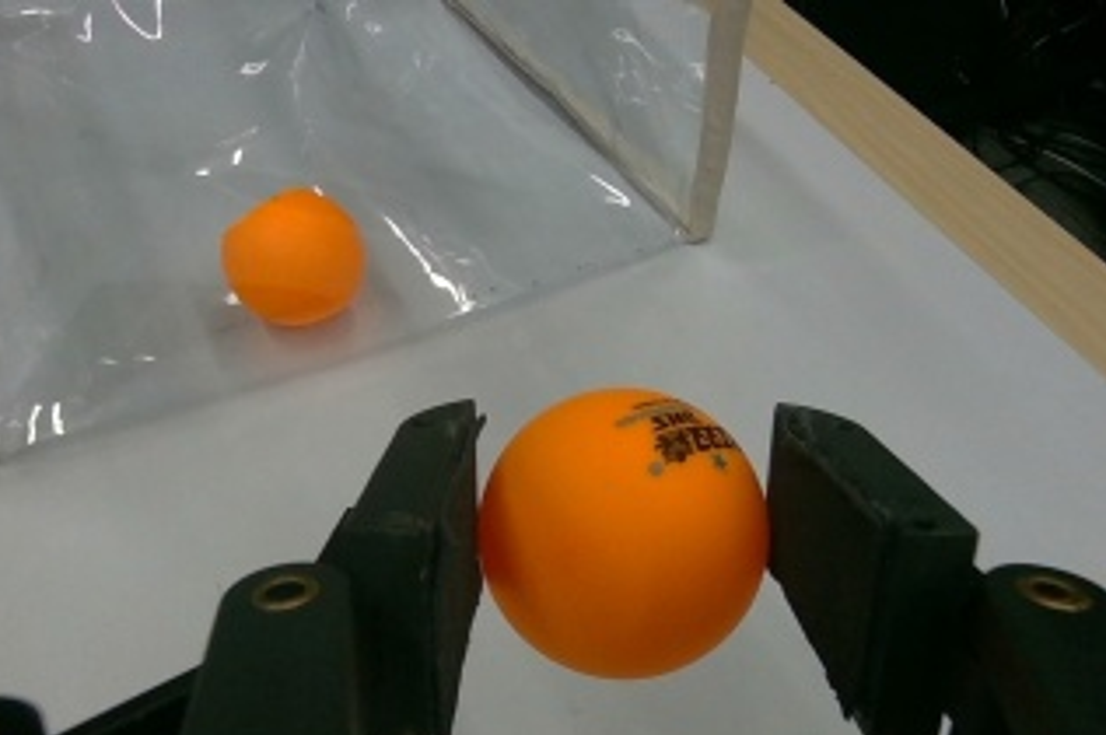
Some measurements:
the orange ball at <621, 498> how wide
Answer in centimetres. 3.2 centimetres
Guess how far the orange ball at <621, 498> is from the lens. Answer in centimetres. About 7.8 centimetres.
